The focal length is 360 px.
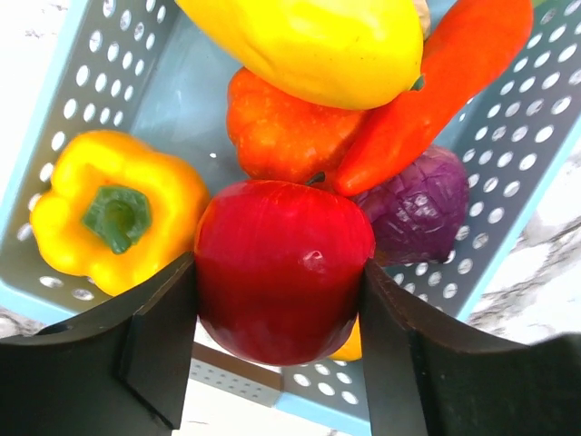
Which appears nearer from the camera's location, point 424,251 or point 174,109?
point 424,251

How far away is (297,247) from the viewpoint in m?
0.113

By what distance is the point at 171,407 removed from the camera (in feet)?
0.341

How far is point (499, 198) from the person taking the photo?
0.587ft

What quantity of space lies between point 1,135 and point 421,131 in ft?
0.790

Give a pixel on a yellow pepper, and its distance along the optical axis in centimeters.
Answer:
(109, 209), 15.1 centimeters

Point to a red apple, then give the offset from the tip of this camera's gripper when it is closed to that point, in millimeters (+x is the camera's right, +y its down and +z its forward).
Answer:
[281, 262], offset (3, -6, -37)

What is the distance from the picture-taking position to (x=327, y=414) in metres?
0.179

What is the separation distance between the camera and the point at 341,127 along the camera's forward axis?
158 millimetres

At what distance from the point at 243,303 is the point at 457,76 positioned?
137mm

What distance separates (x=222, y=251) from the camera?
118 mm

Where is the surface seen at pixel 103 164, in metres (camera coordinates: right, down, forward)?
(-0.079, -0.024, 0.147)

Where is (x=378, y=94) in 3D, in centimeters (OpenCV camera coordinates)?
(3.1, -4.6, 12.8)

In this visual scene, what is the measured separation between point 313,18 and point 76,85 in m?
0.103

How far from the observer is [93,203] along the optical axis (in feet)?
0.492

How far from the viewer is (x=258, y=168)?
0.171 metres

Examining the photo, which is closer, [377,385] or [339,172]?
[377,385]

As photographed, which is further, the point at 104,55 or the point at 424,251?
the point at 424,251

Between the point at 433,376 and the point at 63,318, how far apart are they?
15.6cm
